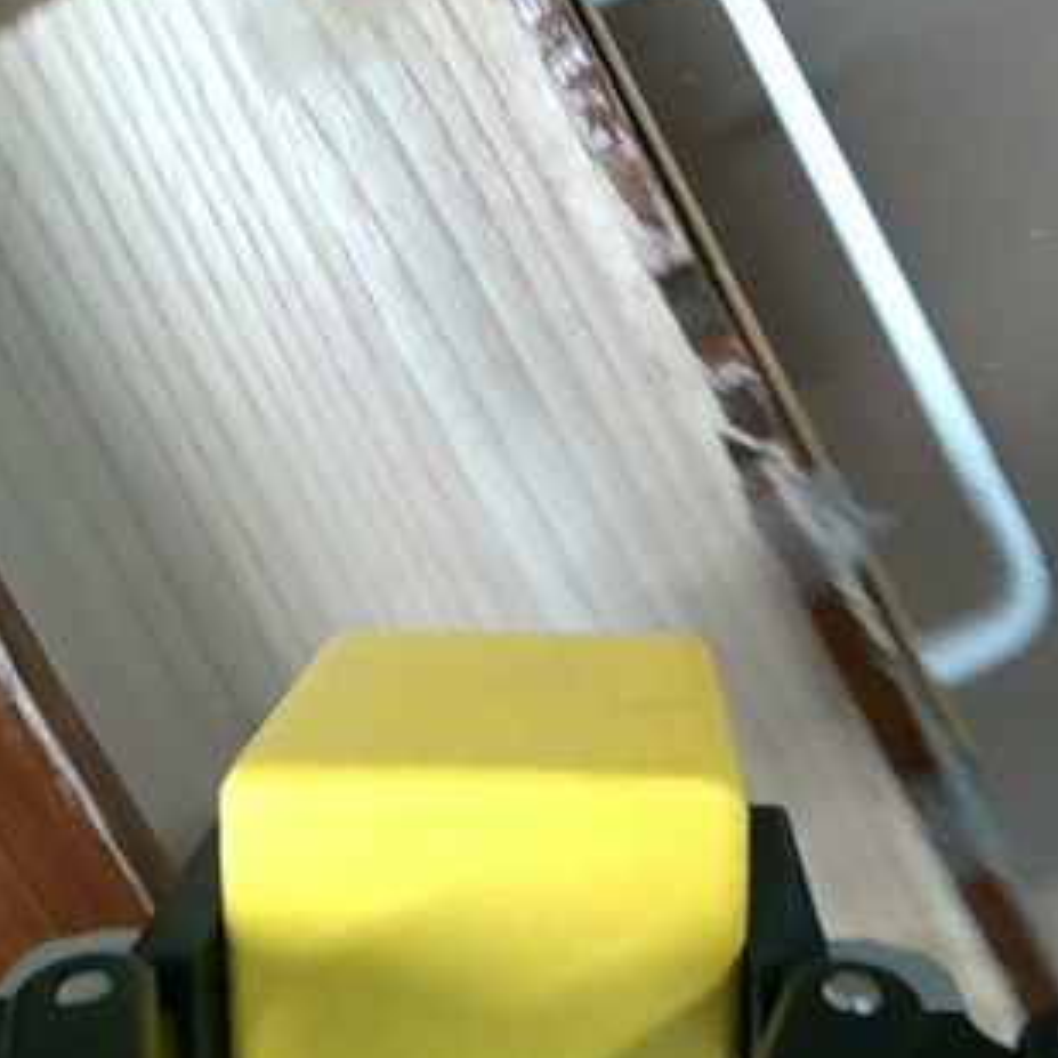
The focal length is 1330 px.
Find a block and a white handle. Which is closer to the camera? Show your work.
Block: pixel (481, 833), depth ≈ 12.4 cm
White handle: pixel (998, 631), depth ≈ 27.5 cm
Compare the depths: 12.4 < 27.5
Closer: block
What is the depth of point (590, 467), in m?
0.32
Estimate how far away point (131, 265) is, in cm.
32.0
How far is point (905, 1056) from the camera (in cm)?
10.6
